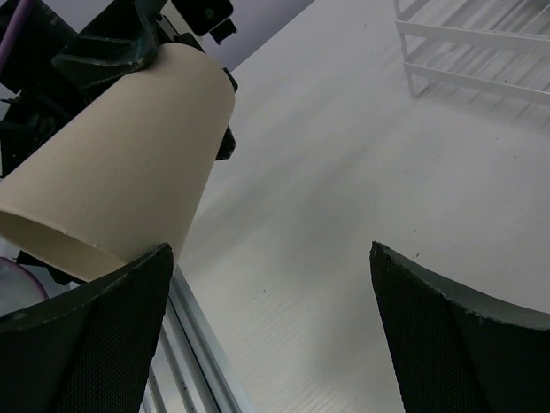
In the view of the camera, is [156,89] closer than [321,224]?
Yes

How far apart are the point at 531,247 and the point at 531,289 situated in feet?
0.12

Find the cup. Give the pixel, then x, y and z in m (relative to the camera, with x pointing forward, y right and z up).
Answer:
(126,164), at (0.140, -0.061, 0.017)

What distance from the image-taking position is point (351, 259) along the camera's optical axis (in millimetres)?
351

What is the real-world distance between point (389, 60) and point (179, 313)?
1.481ft

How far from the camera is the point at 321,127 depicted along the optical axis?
19.16 inches

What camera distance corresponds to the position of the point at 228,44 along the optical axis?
726 mm

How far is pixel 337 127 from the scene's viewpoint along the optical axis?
47.1 centimetres

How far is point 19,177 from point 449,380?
0.15 meters

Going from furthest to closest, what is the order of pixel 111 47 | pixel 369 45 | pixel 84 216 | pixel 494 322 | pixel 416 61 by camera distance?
pixel 369 45
pixel 416 61
pixel 111 47
pixel 84 216
pixel 494 322

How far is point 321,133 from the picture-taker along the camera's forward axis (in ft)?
1.57

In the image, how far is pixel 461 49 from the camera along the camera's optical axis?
44.9 centimetres

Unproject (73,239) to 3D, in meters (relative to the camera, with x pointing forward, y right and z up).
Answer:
(0.177, -0.104, -0.017)

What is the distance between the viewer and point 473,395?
73 millimetres

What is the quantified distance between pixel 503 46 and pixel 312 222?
0.24 metres

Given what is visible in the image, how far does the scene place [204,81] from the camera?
0.19 metres

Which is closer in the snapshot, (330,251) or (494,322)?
(494,322)

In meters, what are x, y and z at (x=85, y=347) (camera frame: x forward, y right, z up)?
(0.081, -0.044, -0.033)
